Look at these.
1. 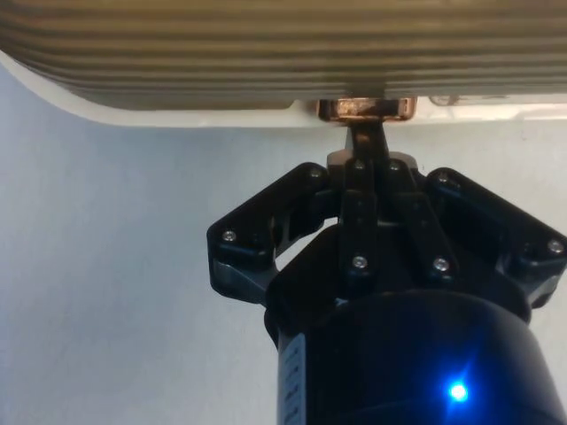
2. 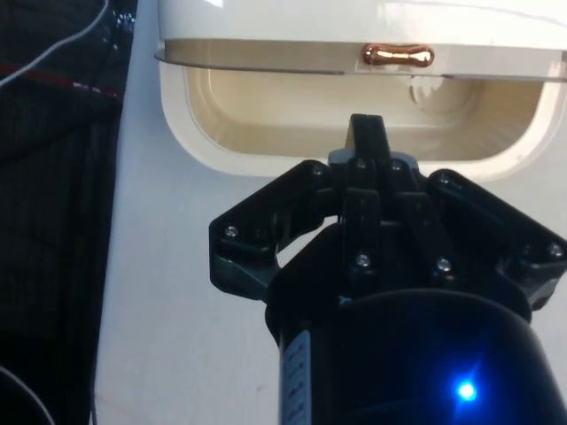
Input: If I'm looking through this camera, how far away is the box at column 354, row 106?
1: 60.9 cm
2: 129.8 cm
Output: 1
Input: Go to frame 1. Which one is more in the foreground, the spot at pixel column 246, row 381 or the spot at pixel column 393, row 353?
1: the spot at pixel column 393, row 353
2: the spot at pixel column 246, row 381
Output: 1
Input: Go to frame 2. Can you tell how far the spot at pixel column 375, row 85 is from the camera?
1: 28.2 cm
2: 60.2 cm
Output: 2
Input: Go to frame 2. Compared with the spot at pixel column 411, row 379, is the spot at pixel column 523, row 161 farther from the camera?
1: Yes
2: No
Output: 1
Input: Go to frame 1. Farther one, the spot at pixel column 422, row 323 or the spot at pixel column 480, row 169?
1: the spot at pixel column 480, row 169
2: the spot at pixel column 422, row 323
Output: 1
